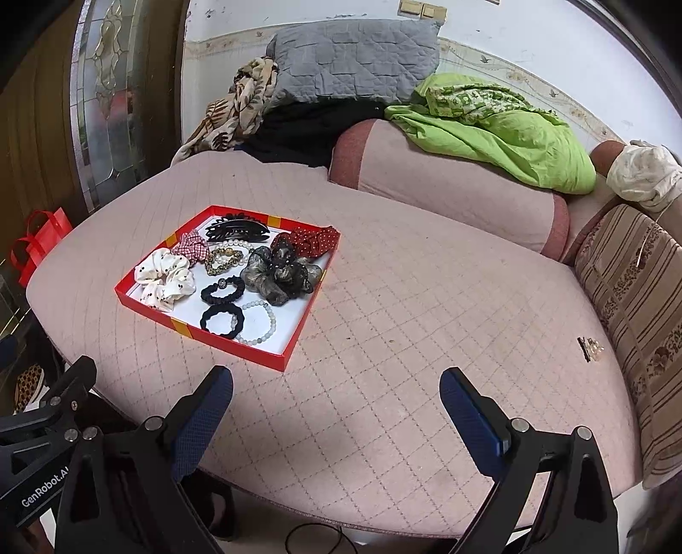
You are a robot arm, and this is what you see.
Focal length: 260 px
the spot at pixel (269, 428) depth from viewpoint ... 22.4 cm.
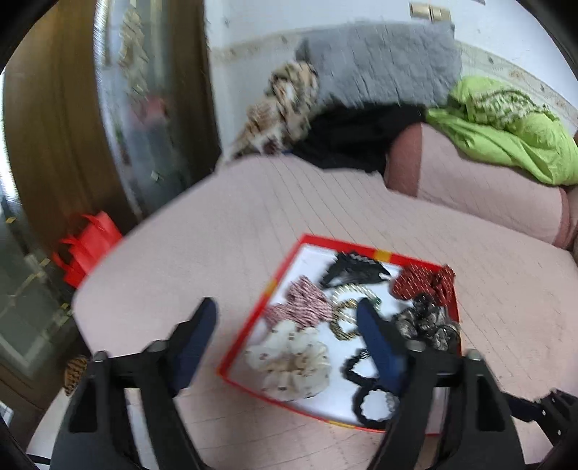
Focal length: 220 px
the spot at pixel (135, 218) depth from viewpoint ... 77.5 cm.
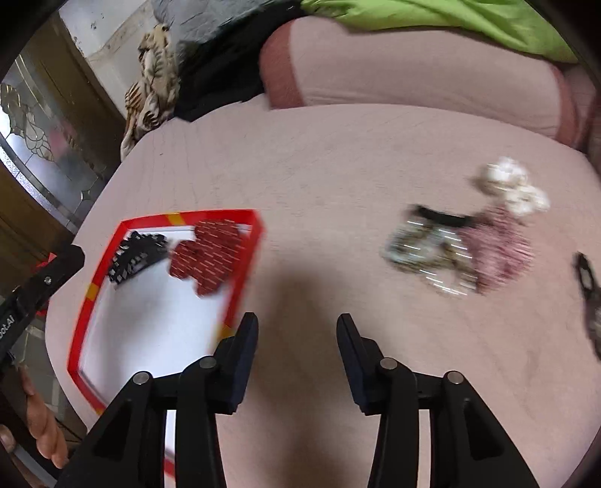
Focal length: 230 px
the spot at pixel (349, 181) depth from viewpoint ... 25.1 cm.
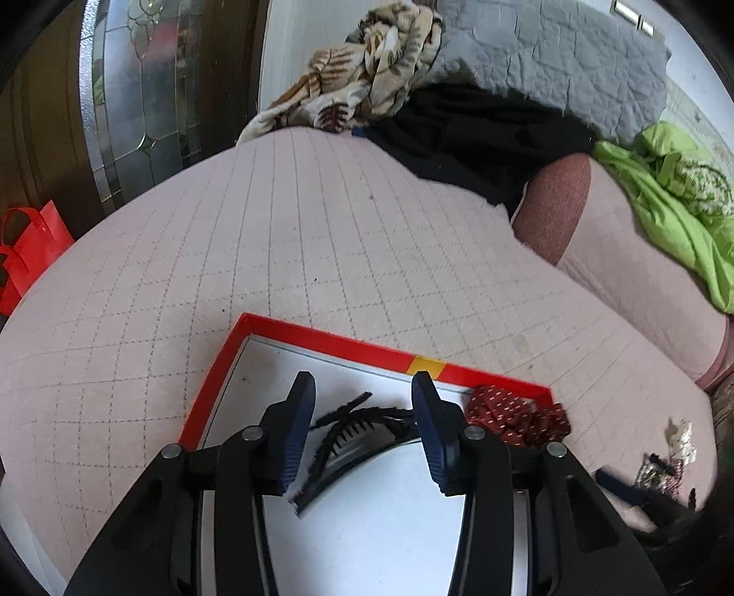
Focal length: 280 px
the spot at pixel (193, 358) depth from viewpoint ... 18.8 cm.
